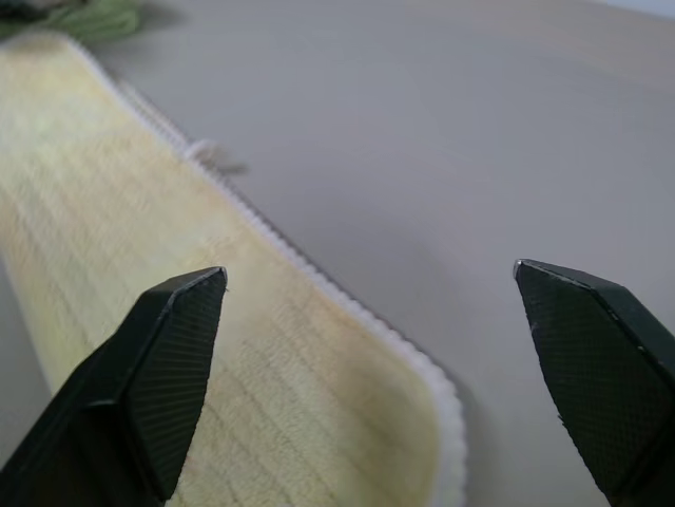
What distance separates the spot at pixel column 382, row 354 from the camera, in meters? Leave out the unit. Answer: 0.170
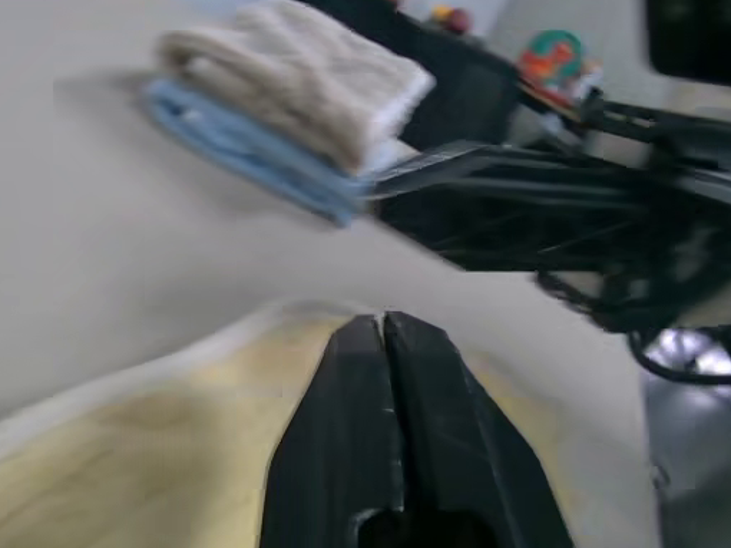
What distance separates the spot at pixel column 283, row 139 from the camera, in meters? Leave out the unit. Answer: 0.357
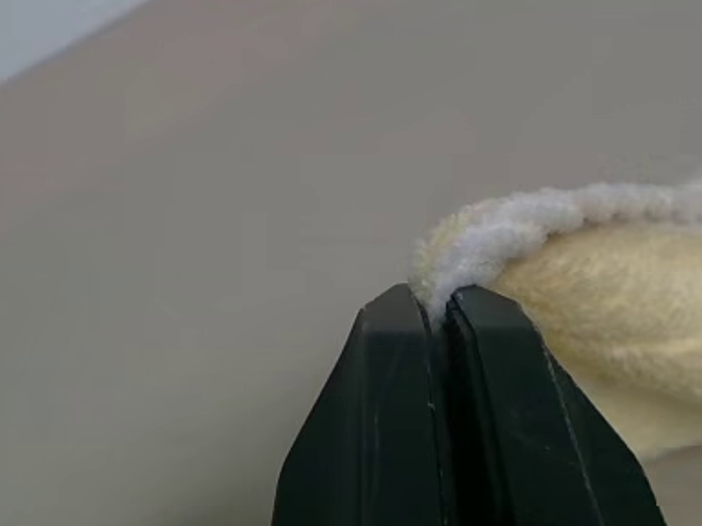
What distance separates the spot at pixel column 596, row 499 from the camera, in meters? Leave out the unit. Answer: 0.062
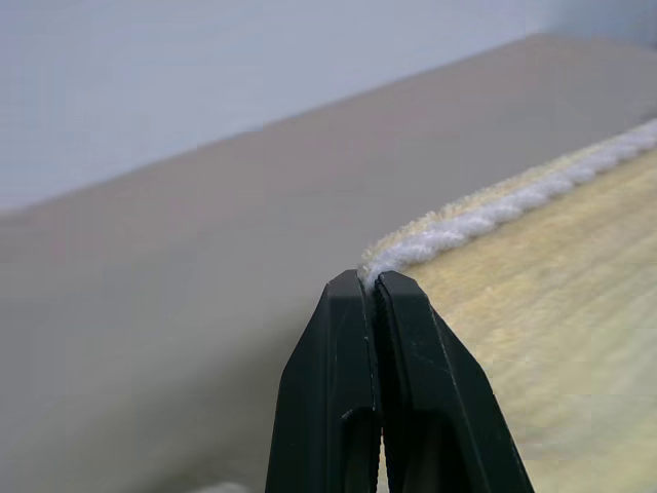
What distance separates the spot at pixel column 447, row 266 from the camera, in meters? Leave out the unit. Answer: 0.107
